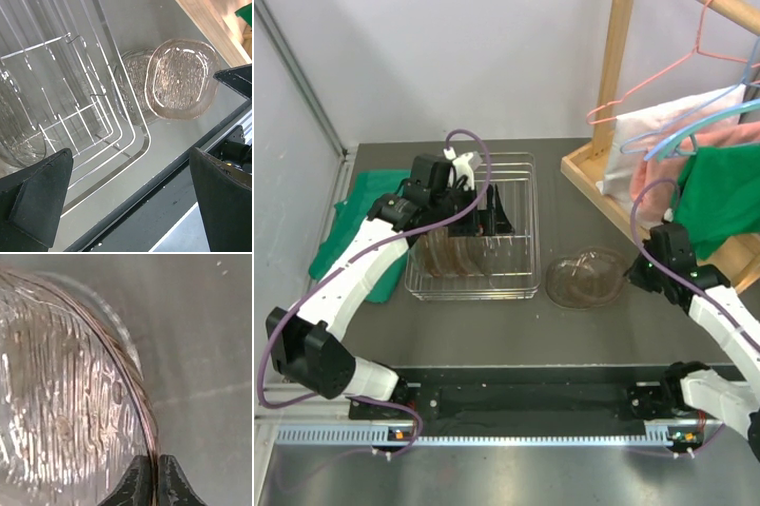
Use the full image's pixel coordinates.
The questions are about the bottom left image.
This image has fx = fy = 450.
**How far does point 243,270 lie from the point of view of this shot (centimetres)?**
21.3 centimetres

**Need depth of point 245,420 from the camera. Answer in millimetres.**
227 millimetres

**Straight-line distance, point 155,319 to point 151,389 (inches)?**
1.5 inches

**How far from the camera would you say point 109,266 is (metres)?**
0.244 metres

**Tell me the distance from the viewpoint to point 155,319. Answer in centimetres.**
23.8 centimetres

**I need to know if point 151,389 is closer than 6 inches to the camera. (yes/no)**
no

